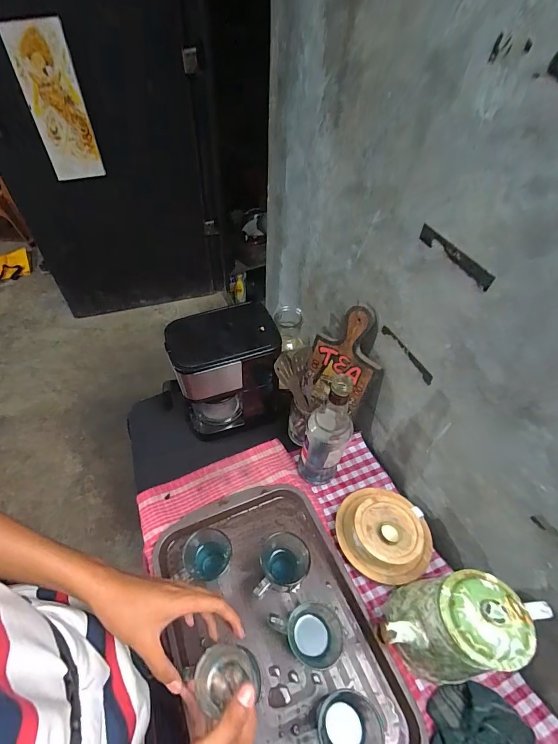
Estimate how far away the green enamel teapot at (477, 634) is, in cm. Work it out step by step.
Endpoints: (384, 641), (551, 608)
Actual size ≈ 22.7 cm
Apparent size = √((551 − 384)² + (641 − 608)²) = 170 px
Focal length ≈ 360 px
Depth = focal length × actual size ÷ apparent size = 360 × 22.7 ÷ 170 = 48.1 cm
